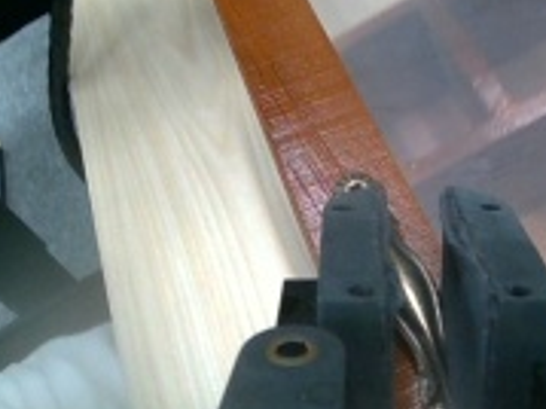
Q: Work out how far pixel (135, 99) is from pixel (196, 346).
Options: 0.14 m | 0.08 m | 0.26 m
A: 0.14 m
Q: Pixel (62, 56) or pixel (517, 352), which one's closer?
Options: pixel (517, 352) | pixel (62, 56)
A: pixel (517, 352)
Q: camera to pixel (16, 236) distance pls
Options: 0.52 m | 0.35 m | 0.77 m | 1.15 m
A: 0.52 m
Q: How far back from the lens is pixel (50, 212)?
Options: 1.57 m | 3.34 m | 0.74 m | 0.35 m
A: 1.57 m
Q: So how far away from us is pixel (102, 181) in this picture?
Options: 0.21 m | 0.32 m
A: 0.32 m
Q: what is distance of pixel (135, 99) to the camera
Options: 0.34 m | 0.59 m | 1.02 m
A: 0.34 m
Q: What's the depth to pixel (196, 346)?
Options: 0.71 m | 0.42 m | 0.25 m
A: 0.25 m
